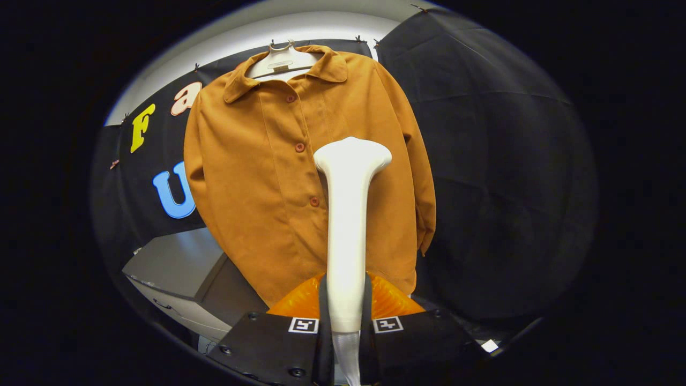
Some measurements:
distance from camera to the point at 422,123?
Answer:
The camera is 0.674 meters from the point at 422,123.
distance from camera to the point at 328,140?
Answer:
The camera is 0.279 meters from the point at 328,140.
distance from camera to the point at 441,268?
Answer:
The camera is 0.731 meters from the point at 441,268.
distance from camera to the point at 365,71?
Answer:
The camera is 0.264 meters from the point at 365,71.
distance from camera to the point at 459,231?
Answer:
The camera is 0.609 meters from the point at 459,231.
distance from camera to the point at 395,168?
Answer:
The camera is 0.307 meters from the point at 395,168.
